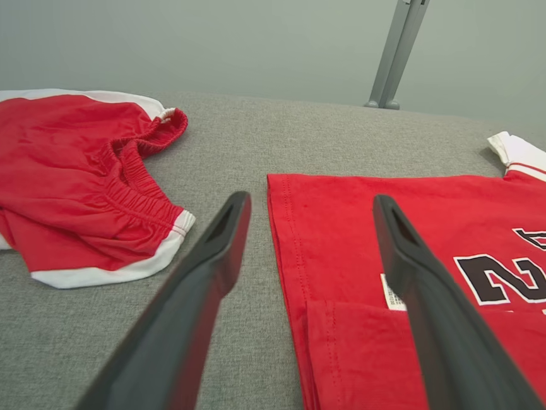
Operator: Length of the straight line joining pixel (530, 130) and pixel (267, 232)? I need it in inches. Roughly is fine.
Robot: around 17 inches
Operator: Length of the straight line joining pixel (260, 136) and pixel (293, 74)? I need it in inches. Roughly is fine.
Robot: around 15 inches
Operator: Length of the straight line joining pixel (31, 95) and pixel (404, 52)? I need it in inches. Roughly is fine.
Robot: around 26 inches
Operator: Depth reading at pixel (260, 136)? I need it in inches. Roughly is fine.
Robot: around 13 inches
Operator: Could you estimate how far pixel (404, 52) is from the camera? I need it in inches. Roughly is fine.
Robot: around 25 inches
